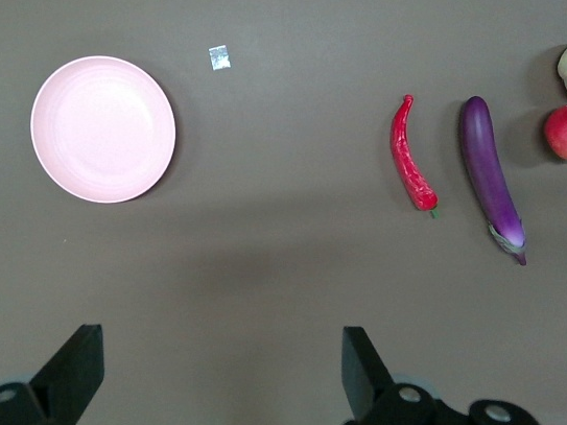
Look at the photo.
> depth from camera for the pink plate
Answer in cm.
55.9 centimetres
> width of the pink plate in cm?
19.4 centimetres
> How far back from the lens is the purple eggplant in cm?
52.9 centimetres
